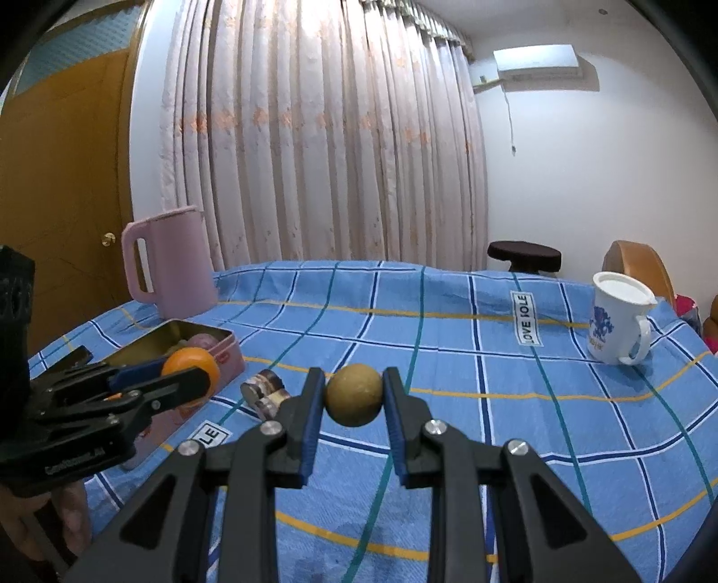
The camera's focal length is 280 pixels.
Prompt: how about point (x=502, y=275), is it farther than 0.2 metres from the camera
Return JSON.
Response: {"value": true}

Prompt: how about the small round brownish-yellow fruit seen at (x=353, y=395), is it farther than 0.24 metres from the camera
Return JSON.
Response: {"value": false}

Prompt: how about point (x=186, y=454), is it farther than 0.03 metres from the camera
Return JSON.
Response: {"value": true}

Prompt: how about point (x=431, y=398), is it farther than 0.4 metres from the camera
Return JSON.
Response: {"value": false}

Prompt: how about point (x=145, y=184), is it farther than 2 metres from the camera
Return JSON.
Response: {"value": false}

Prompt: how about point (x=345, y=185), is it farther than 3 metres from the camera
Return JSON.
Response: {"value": false}

